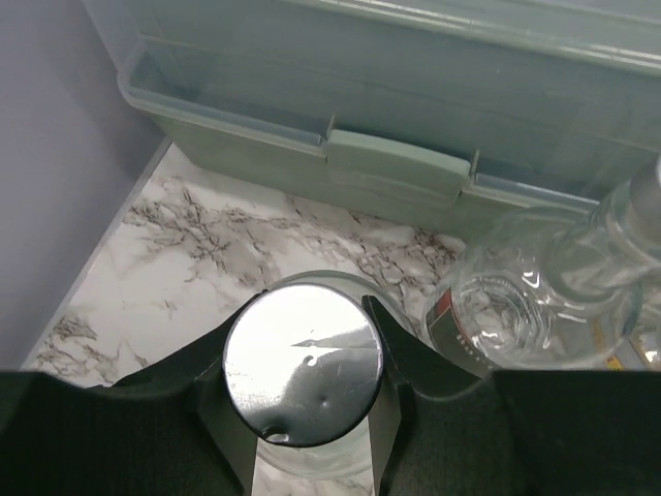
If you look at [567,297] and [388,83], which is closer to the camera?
[567,297]

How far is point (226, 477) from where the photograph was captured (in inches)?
3.36

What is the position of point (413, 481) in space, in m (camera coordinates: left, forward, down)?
(-0.012, 0.062, 0.035)

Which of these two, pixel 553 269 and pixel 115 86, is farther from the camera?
pixel 115 86

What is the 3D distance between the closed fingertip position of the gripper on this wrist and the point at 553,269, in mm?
110

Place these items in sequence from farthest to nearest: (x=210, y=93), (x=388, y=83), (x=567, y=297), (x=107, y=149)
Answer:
(x=107, y=149) > (x=210, y=93) > (x=388, y=83) > (x=567, y=297)

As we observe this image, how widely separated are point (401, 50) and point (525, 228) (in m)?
0.11

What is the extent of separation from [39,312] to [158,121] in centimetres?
20.5

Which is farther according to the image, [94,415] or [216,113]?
[216,113]

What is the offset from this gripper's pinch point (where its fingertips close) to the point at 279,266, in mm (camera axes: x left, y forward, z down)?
(42, 216, -7)

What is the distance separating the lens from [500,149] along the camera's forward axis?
0.823ft

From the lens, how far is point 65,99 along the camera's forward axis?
327 millimetres

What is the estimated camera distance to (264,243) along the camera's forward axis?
37.3 centimetres

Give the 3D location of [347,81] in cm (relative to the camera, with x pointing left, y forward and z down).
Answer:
(-0.8, 22.9, -9.8)

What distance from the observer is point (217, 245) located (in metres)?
0.37

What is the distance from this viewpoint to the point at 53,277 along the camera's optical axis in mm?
366

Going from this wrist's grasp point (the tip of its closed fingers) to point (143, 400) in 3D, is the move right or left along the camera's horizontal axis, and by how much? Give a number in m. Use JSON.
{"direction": "left", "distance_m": 0.016}

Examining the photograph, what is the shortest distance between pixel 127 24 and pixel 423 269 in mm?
282

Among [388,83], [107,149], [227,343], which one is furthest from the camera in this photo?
[107,149]

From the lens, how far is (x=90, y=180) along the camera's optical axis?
1.245 ft

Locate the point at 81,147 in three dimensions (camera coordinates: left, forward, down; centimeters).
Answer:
(22.6, 35.7, -9.4)

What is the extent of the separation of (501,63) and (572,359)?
0.15 meters

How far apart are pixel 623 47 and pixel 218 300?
319 millimetres

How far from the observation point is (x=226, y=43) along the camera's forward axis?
23.2 centimetres

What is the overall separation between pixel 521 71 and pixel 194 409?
206 mm

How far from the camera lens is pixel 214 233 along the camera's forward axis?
14.87 inches

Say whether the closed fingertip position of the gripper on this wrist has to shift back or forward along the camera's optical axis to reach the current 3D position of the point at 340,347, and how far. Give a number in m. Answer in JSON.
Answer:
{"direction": "back", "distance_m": 0.065}
